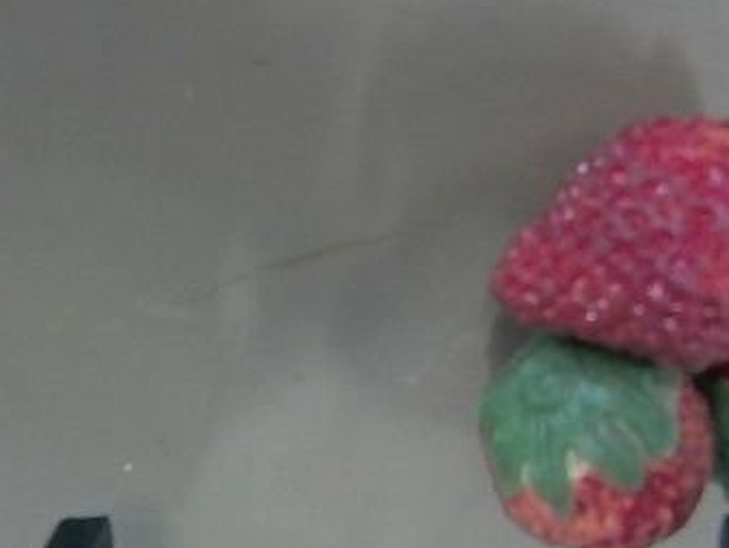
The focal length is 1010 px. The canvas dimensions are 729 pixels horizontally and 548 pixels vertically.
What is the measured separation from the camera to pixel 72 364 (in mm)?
144

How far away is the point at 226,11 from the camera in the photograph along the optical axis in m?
0.118

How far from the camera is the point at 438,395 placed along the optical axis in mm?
155

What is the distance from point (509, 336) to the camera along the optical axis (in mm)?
151

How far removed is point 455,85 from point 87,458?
79 mm

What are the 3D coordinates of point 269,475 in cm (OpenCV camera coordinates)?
(-1.5, 3.2, 16.0)

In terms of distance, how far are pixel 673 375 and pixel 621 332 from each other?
13 millimetres

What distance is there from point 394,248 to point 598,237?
29 millimetres

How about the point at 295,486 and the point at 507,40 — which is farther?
the point at 295,486

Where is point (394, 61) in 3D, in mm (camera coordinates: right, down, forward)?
(4, -26, 124)

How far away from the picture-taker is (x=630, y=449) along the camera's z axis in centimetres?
12.7

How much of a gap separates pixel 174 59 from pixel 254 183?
19mm

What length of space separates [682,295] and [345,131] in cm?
4.6

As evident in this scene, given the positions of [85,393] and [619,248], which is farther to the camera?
[85,393]

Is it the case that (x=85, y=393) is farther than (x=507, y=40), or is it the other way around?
(x=85, y=393)

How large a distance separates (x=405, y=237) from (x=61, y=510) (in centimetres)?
7.2

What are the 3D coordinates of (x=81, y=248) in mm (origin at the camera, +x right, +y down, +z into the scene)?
(-37, -3, 133)

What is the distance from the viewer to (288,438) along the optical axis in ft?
0.514

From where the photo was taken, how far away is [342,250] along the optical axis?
139mm

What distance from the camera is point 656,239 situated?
0.119 meters

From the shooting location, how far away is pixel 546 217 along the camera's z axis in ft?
0.427
